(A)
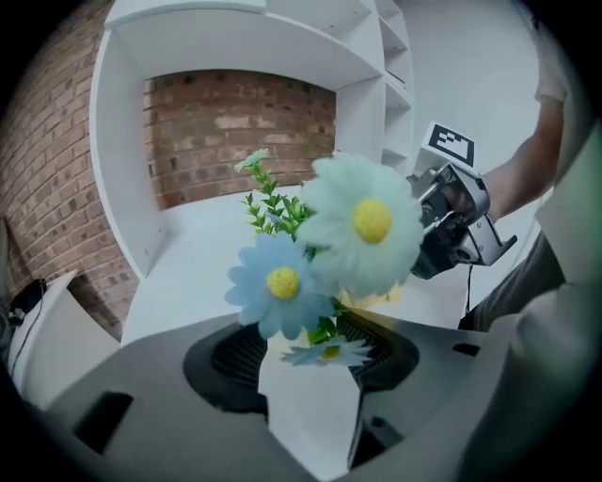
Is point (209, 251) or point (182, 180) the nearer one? point (209, 251)
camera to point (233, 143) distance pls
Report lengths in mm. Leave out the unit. 427
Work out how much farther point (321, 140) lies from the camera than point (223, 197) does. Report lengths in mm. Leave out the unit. 164
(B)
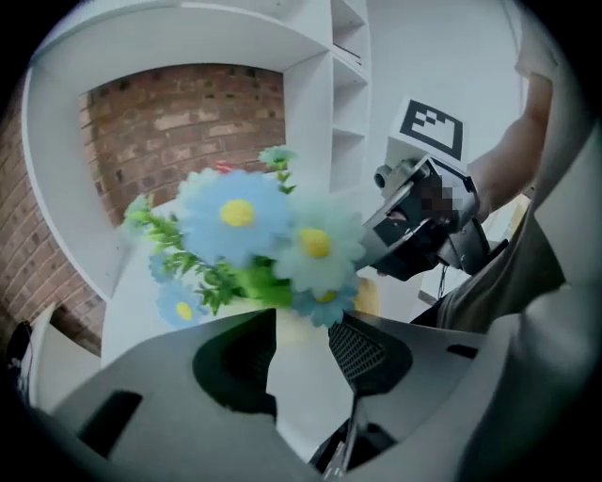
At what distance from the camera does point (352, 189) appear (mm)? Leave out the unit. 643
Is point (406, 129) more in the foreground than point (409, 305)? Yes.
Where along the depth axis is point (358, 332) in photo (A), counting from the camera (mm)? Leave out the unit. 86
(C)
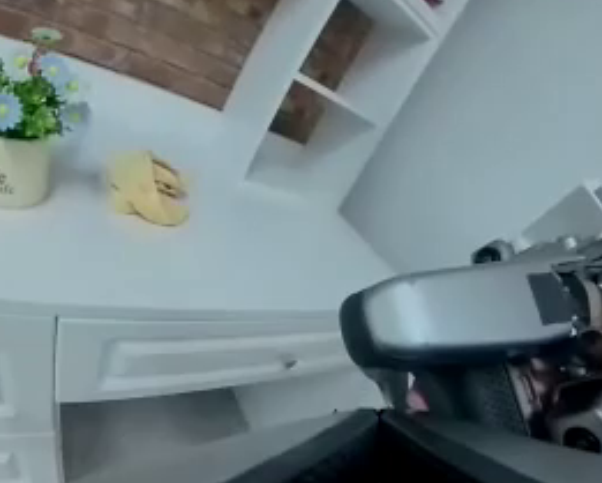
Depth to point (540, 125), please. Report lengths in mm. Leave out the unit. 717
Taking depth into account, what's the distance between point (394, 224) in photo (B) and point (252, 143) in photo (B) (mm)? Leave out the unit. 645
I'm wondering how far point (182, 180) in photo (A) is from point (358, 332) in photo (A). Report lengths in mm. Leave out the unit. 611
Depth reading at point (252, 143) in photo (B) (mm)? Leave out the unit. 518
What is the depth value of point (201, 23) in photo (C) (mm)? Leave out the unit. 783
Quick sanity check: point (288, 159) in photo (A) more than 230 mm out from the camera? Yes.
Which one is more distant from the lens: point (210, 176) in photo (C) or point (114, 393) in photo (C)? point (210, 176) in photo (C)
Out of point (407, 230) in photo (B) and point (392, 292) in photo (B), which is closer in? point (407, 230) in photo (B)
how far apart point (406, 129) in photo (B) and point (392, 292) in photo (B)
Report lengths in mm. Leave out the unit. 219
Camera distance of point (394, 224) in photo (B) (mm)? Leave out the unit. 96
